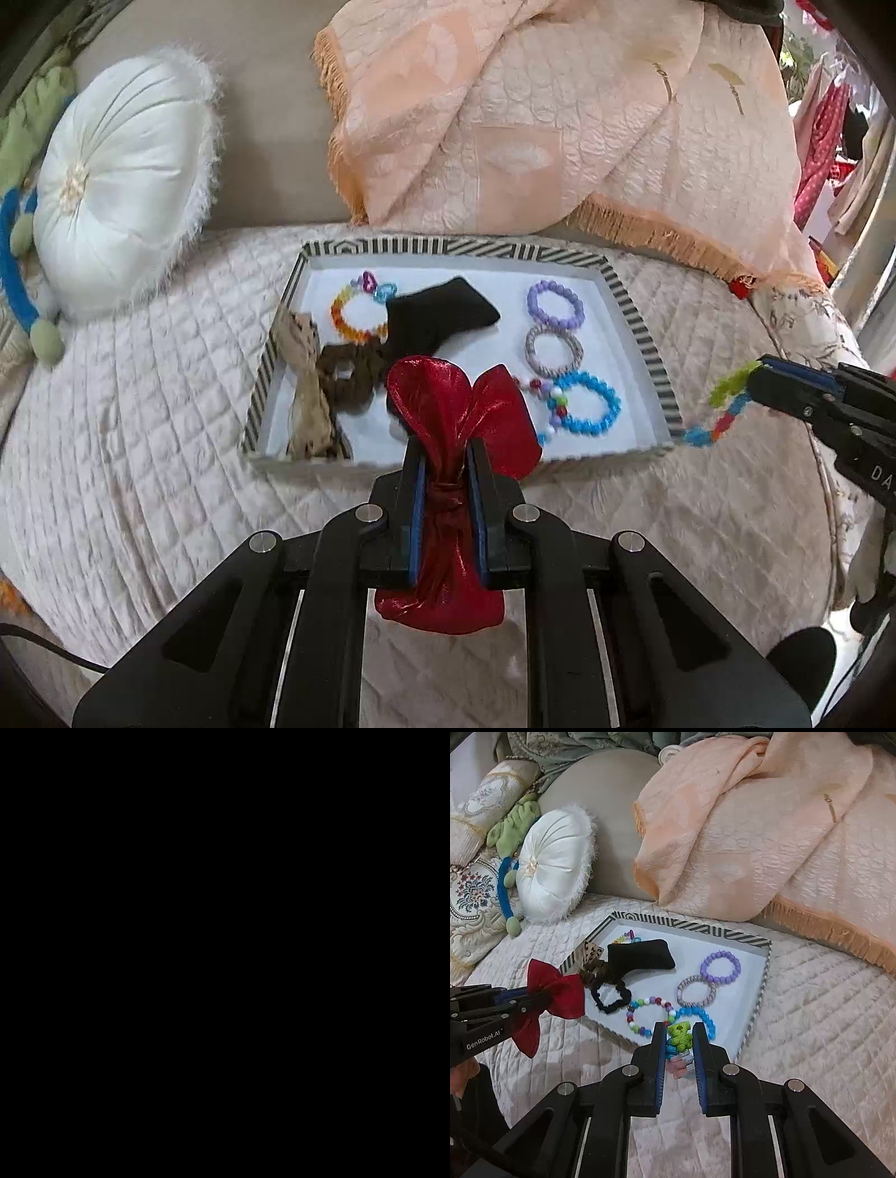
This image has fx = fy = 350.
### From where this photo was taken, how far away is the point at (210, 560) (m)?
0.171

### Judging by depth only, is the point at (329, 193) nearer to the viewer than the fringed peach throw located at (532, 112)?
no

### Estimate depth: the brown scrunchie located at (347, 375). (Unit: m)
0.260

### Between the leopard-print fabric strip located at (306, 392) and the shiny red fabric bow located at (457, 418), which is nearer the lens?
shiny red fabric bow

### Which is farther away in this picture, the soft black pouch located at (442, 320) or the shallow rectangular tray located at (633, 331)?
shallow rectangular tray

### What is the distance between the camera and the point at (222, 493) (m)?
0.203

